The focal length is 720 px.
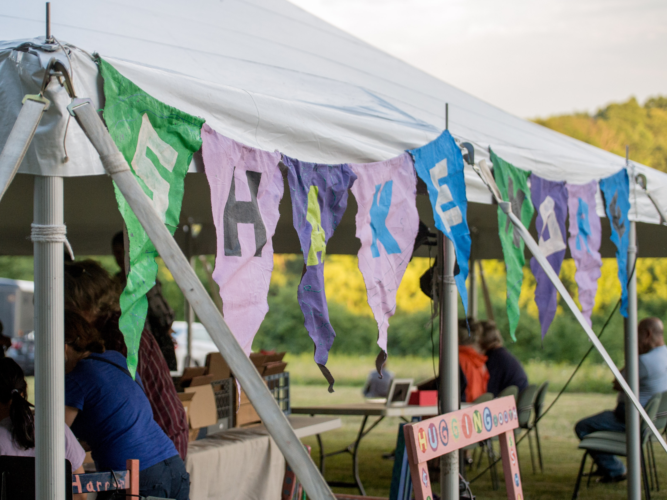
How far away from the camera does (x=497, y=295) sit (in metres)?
17.6

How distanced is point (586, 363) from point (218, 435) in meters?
14.1

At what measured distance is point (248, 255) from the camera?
86.9 inches

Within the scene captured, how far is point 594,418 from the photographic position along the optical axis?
5671mm

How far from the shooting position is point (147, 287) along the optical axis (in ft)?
6.07

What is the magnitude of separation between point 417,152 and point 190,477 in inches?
67.9

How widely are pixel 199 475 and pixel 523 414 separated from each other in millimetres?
3404

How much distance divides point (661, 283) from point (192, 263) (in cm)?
1273

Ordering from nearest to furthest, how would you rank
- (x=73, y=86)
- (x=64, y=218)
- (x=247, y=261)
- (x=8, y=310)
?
(x=73, y=86) < (x=247, y=261) < (x=64, y=218) < (x=8, y=310)

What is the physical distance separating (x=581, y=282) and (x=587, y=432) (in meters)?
2.37

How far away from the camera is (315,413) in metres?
5.02

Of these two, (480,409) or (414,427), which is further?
(480,409)

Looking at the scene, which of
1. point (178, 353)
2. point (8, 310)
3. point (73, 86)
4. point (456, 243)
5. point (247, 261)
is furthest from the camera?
point (8, 310)

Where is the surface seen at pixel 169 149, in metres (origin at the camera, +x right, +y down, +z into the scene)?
(-0.47, -0.29, 2.05)

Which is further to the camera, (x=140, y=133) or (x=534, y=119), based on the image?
(x=534, y=119)

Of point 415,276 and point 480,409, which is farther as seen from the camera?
point 415,276

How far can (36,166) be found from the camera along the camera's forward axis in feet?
5.70

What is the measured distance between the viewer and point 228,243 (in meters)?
2.14

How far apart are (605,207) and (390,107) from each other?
143cm

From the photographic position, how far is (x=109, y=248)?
24.1 feet

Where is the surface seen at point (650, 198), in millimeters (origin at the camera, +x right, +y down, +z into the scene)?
(1795, -290, 4071)

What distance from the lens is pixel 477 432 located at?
304 centimetres

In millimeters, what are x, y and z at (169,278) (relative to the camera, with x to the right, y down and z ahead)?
(-4943, 861, 21828)
